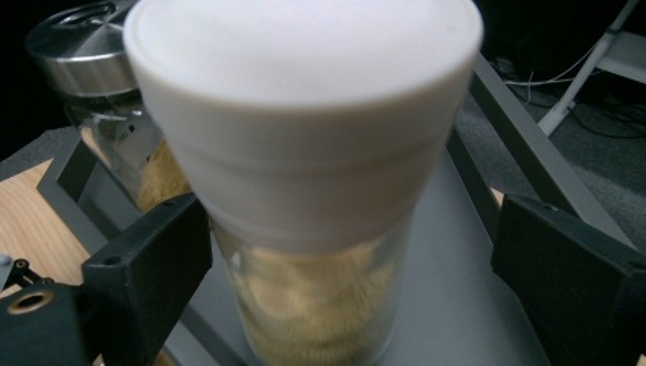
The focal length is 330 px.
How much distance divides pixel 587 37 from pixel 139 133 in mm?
1943

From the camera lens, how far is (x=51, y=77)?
11.5 centimetres

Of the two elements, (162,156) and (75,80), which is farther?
(162,156)

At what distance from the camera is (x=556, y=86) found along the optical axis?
168.2cm

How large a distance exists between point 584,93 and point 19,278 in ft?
7.028

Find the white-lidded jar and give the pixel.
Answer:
[305,174]

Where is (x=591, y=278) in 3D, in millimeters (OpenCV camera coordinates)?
(54, 19, 65)

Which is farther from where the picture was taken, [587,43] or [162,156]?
[587,43]

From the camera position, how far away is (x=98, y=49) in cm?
11.2

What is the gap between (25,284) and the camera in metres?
0.243

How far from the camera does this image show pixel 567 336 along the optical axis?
72 millimetres

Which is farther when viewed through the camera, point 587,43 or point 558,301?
point 587,43

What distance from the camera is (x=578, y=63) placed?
1540 millimetres

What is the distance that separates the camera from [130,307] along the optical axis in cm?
6.2

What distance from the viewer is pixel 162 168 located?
0.147 m

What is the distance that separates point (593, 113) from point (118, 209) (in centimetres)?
207.0

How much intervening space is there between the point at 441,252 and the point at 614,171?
162.5 centimetres

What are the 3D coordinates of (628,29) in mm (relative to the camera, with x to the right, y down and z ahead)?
(1230, -615, 1328)
